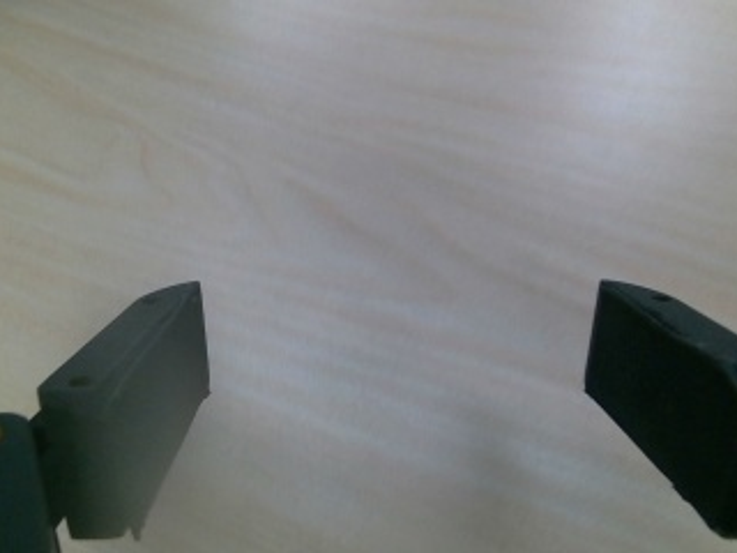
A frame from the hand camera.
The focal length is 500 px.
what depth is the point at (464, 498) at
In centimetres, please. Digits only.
12.6

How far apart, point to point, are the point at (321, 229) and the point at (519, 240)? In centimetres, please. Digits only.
6.4

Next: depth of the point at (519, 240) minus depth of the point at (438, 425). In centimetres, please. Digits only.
2.8

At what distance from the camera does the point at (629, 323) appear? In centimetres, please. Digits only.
8.9

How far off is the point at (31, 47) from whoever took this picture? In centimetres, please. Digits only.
20.2

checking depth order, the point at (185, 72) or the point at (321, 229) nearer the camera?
point at (321, 229)

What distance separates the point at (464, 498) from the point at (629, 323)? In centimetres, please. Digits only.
6.5

